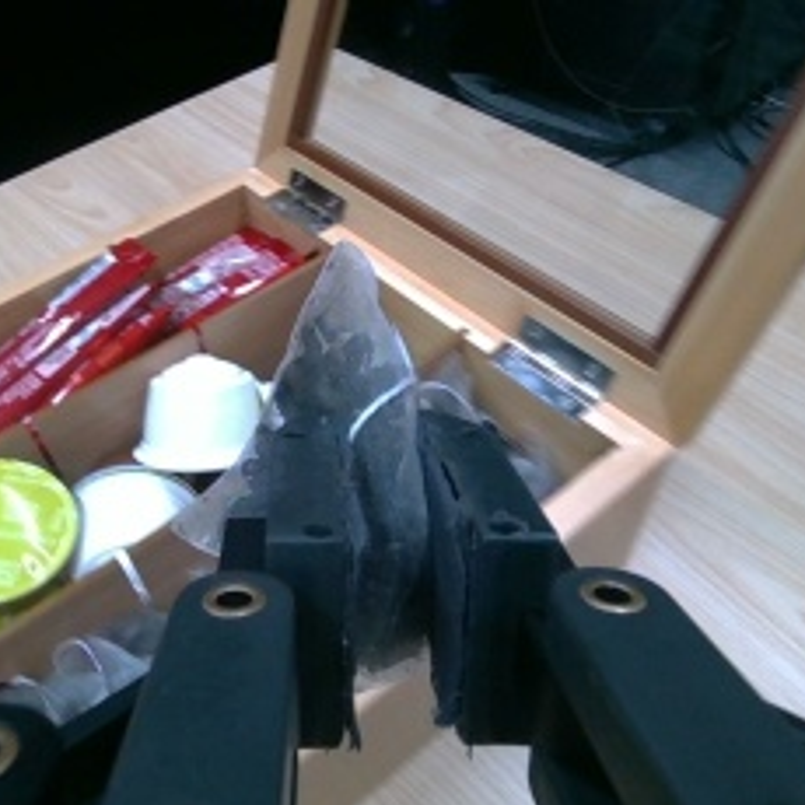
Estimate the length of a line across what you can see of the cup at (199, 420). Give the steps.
Physical size ≈ 4.0 cm
Edges: (189, 469), (213, 360)
Apparent size = √((213 - 189)² + (469 - 360)²) = 112 px
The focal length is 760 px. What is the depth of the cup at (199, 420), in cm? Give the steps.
Depth = focal length · physical size / apparent size = 760 · 4.0 / 112 = 27.1 cm
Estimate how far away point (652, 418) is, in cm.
23.4
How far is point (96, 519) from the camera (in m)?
0.249
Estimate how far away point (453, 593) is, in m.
0.083
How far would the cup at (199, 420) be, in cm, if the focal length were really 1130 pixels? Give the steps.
Depth = focal length · physical size / apparent size = 1130 · 4.0 / 112 = 40.4 cm
